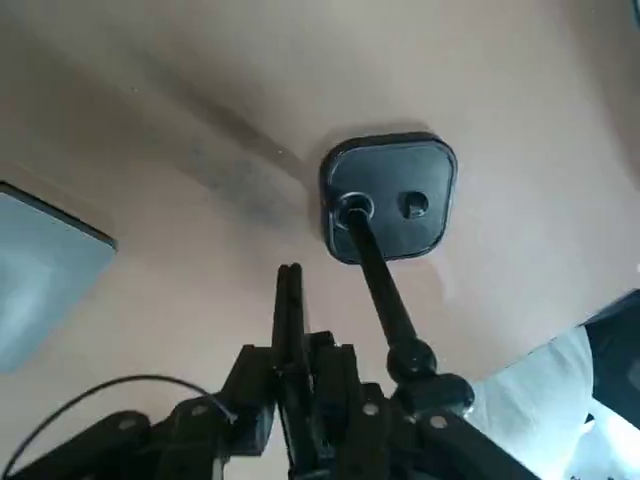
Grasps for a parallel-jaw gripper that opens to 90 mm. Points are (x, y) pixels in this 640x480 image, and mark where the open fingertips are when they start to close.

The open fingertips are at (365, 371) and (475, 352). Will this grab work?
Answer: Yes

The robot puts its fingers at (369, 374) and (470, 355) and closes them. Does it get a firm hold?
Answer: Yes

